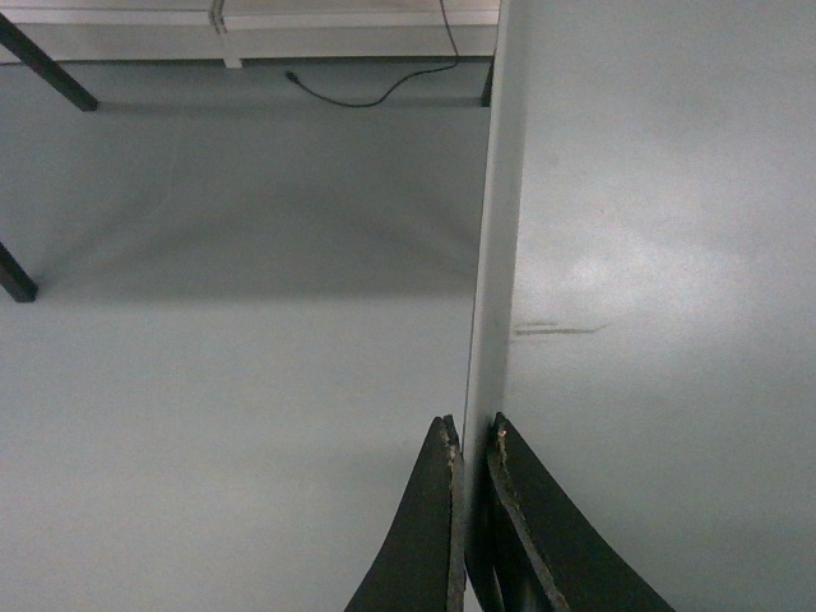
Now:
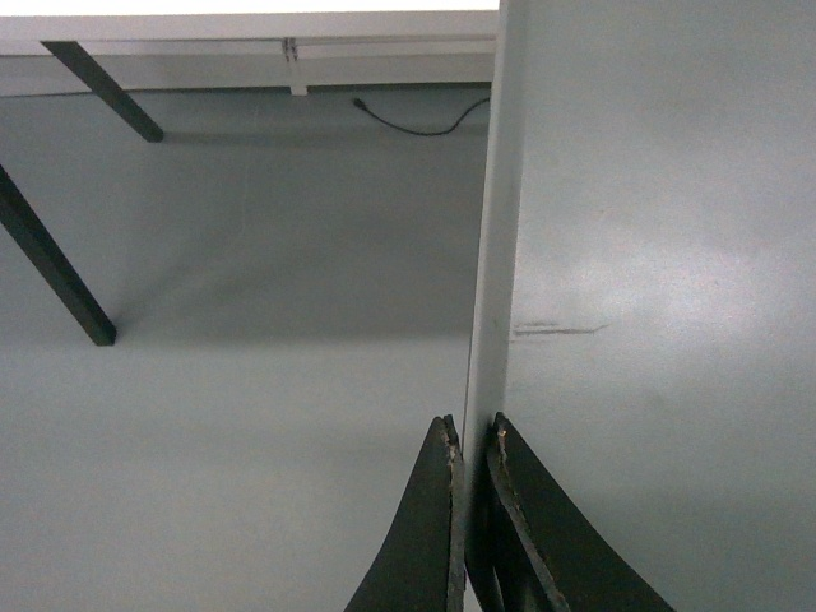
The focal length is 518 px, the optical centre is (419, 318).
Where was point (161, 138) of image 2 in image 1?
[94, 107]
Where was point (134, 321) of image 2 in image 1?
[56, 279]
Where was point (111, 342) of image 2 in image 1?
[32, 299]
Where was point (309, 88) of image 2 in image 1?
[242, 61]
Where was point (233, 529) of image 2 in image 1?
[141, 473]
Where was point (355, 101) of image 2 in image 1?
[287, 74]
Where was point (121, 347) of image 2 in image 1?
[42, 304]
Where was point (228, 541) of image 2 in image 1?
[135, 483]
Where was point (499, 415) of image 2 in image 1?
on the gripper
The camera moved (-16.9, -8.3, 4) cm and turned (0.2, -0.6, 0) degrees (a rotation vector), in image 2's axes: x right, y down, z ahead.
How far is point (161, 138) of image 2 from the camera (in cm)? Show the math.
Match in image 1: (94, 107)
Lens distortion: small
Without the rotation = (94, 107) rotated by (-0.2, 0.6, 0) degrees = (102, 110)
Parallax in x = 102 - 161 = -59 px
Pixels from centre = 102 - 419 = -317 px
Depth = (focal length × move right - pixels from centre × move ahead) / parallax = (518 × (-16.9) - (-317) × 4) / (-59) = (-8754.2 - (-1268)) / (-59) = -7486.2 / (-59) = 126.9 cm
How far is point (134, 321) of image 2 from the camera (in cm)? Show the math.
Match in image 1: (56, 279)
Lens distortion: small
Without the rotation = (56, 279) rotated by (-0.2, 0.6, 0) degrees = (64, 281)
Parallax in x = 64 - 134 = -70 px
Pixels from centre = 64 - 419 = -355 px
Depth = (focal length × move right - pixels from centre × move ahead) / parallax = (518 × (-16.9) - (-355) × 4) / (-70) = (-8754.2 - (-1420)) / (-70) = -7334.2 / (-70) = 104.8 cm
